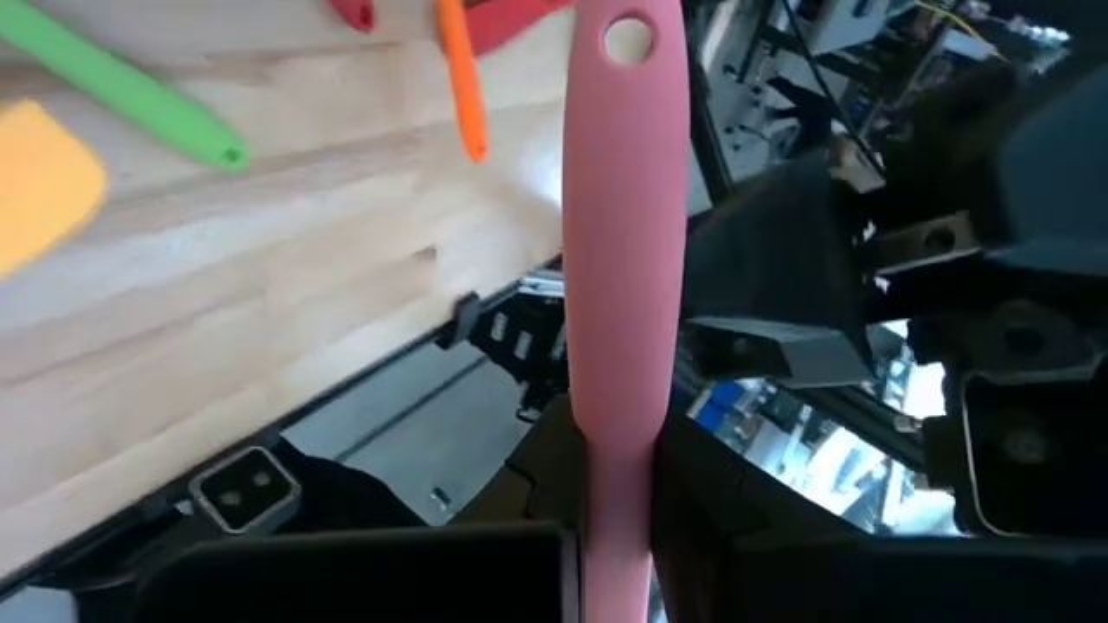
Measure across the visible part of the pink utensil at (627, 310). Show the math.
Actual size ≈ 1.7 cm
Edges: (567, 308), (678, 313)
Size in the image = √((678 - 567)² + (313 - 308)²) = 111 px
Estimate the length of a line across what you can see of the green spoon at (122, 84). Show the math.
Actual size ≈ 1.5 cm
Edges: (109, 108), (133, 67)
Size in the image = √((133 - 109)² + (108 - 67)²) = 48 px
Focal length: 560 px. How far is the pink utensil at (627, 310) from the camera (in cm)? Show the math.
Depth = focal length × actual size / size in the image = 560 × 1.7 / 111 = 8.6 cm
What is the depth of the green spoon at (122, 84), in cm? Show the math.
Depth = focal length × actual size / size in the image = 560 × 1.5 / 48 = 17.5 cm
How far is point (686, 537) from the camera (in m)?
0.072
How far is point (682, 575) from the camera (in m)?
0.074
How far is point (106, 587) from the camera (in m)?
0.289
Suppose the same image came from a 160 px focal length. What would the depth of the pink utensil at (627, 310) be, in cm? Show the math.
Depth = focal length × actual size / size in the image = 160 × 1.7 / 111 = 2.5 cm
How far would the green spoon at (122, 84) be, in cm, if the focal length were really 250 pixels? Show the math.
Depth = focal length × actual size / size in the image = 250 × 1.5 / 48 = 7.8 cm
